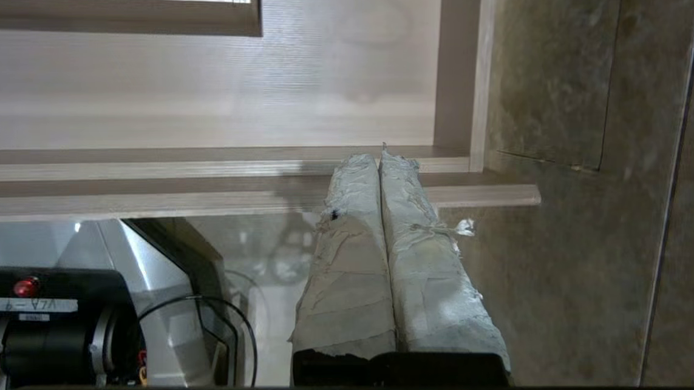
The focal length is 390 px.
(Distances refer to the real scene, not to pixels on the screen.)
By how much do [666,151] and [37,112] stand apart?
69.2cm

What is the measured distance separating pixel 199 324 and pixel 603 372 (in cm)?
55.1

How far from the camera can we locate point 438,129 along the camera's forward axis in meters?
0.562

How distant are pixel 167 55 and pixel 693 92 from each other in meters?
0.553

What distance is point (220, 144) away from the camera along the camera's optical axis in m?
0.527

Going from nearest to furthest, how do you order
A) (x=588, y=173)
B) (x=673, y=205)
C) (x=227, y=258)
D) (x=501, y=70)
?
(x=673, y=205)
(x=588, y=173)
(x=501, y=70)
(x=227, y=258)

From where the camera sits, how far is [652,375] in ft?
1.224

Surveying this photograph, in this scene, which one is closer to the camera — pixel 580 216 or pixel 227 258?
pixel 580 216

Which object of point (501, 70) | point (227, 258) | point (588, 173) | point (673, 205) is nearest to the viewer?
point (673, 205)

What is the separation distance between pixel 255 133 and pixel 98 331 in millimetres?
398

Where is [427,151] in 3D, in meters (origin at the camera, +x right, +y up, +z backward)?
(0.110, 0.060, -0.540)

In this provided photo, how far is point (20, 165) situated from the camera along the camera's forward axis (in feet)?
1.307

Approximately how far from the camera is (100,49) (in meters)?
0.473

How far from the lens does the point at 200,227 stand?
0.794 meters

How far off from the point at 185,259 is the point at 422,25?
50.9 cm

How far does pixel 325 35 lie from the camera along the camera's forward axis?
20.38 inches

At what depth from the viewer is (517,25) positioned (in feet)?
1.857

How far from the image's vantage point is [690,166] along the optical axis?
0.331m

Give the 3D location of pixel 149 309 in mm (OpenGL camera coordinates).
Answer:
(-293, -169, -573)

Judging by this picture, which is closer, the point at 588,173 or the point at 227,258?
the point at 588,173

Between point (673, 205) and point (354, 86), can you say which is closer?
point (673, 205)

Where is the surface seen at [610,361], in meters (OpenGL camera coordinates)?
(0.285, -0.180, -0.421)

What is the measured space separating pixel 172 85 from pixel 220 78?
0.199ft
